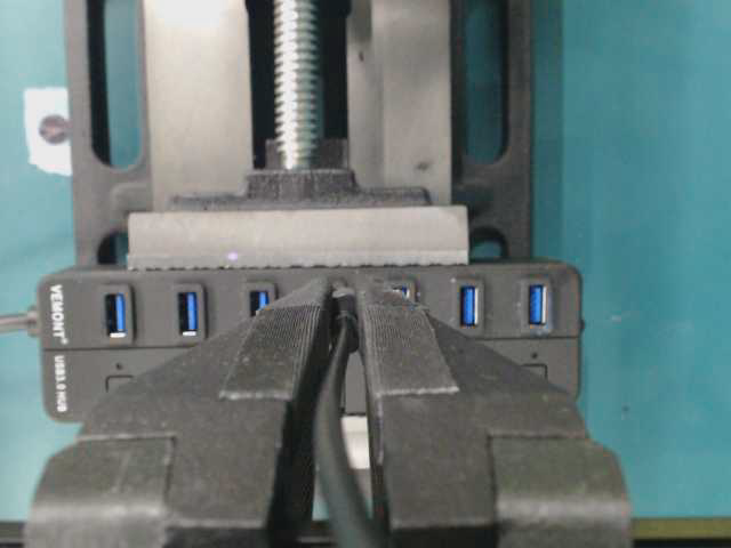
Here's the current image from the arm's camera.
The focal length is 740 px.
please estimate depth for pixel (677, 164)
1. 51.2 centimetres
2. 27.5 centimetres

2

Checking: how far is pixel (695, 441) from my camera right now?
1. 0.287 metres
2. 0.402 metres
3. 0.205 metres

1

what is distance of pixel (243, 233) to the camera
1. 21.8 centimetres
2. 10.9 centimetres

1

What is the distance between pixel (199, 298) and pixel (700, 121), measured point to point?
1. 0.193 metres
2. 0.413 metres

1

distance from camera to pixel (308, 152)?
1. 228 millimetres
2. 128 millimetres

1

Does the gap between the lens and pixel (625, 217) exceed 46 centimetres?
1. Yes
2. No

2

